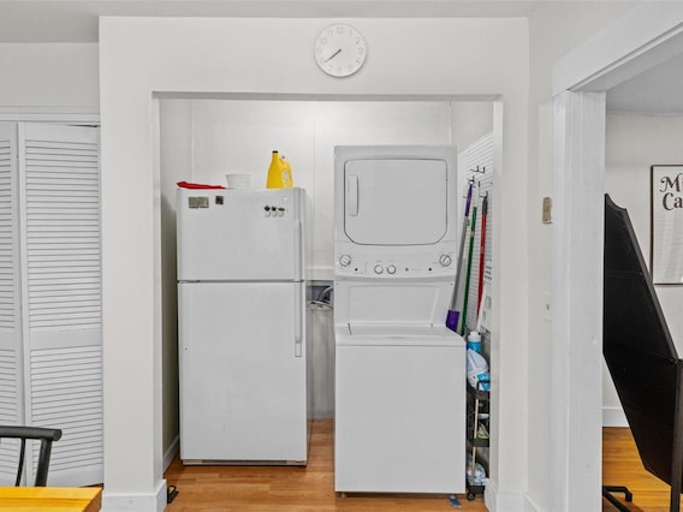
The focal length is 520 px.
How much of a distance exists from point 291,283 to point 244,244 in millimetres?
365

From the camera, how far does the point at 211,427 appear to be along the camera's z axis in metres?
3.13

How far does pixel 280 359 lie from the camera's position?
124 inches

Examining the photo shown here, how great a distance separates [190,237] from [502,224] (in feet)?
5.82

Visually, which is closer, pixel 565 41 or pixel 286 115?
pixel 565 41

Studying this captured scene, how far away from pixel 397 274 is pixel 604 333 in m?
1.09

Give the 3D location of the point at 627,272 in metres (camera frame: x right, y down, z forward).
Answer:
(1.22, 0.07, 2.26)

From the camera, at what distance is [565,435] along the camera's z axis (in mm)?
2134

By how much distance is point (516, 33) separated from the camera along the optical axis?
2.58 meters

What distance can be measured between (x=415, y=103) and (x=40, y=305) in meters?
2.90

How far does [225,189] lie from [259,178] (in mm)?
843

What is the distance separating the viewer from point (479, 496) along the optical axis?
2846mm

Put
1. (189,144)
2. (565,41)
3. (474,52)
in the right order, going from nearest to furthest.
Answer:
(565,41) < (474,52) < (189,144)

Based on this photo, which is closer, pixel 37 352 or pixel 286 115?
pixel 37 352

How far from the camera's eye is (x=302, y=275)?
3172 mm

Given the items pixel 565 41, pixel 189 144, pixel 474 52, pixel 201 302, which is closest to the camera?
pixel 565 41

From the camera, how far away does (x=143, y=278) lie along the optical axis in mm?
2575

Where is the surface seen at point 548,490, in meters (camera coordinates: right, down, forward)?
(0.90, 1.02, 2.27)

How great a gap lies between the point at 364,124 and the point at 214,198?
4.84 feet

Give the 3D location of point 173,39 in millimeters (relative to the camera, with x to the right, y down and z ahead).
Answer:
(-823, -1064, 2521)

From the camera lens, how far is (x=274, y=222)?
312 cm

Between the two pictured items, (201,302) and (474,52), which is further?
(201,302)

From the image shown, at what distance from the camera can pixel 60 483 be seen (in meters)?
2.77
